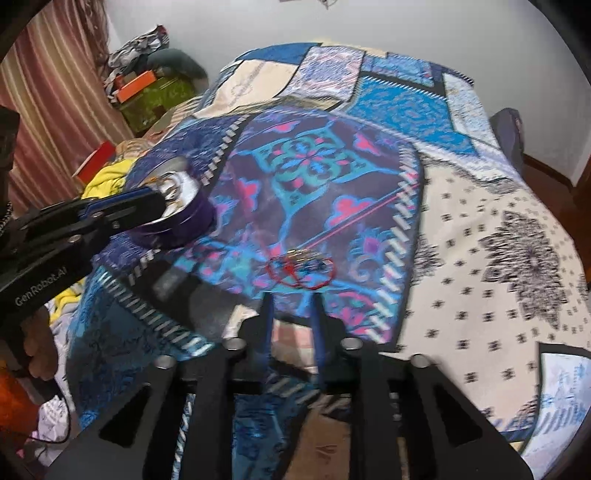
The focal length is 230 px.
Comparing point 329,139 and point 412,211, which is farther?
point 329,139

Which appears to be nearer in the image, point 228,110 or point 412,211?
point 412,211

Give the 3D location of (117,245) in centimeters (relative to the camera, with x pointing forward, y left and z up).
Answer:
(20.4, 19.2, -0.1)

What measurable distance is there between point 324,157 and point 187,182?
137 millimetres

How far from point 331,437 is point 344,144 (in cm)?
24.2

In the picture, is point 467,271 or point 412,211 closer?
point 467,271

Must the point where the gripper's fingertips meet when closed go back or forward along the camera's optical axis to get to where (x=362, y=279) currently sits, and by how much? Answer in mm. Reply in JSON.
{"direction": "forward", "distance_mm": 31}

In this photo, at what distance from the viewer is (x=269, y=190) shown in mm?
199

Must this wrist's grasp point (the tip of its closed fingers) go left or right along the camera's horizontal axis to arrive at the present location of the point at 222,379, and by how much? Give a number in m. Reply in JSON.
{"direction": "left", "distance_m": 0.022}

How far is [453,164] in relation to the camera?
0.20 m

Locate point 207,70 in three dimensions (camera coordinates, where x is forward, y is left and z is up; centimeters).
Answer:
(125.3, 60.2, 129.5)

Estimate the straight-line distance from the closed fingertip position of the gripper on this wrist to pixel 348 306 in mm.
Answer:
45

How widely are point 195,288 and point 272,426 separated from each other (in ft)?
0.38

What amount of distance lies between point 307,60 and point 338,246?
0.63m

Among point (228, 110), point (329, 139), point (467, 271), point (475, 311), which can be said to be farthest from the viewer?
point (228, 110)

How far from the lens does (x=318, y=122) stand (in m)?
0.23

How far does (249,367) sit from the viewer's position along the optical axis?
70 mm

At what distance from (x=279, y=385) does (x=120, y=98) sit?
176.7 cm

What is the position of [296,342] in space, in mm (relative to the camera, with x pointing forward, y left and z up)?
(138, -5, -63)

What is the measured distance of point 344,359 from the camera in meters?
0.07

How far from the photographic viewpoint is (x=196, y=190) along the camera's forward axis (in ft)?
0.59

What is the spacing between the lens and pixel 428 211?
15.9 centimetres

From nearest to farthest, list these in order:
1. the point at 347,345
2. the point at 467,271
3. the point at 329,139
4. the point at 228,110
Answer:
the point at 347,345
the point at 467,271
the point at 329,139
the point at 228,110

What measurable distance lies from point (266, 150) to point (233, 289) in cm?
14.0

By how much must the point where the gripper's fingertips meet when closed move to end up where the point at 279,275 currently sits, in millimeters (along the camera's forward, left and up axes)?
(41, 7, 13)

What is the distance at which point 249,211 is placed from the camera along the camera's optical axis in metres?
0.20

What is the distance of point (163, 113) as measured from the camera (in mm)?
1031
